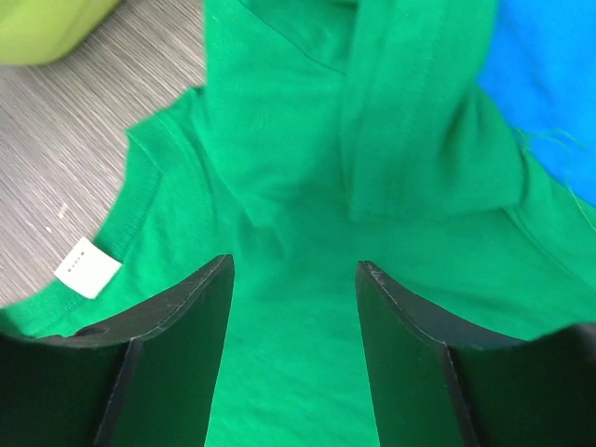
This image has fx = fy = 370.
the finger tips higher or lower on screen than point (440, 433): higher
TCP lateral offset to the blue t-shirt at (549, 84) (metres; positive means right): 0.11
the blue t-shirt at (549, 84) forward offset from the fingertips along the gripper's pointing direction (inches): 2
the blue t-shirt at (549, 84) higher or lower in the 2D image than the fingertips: higher
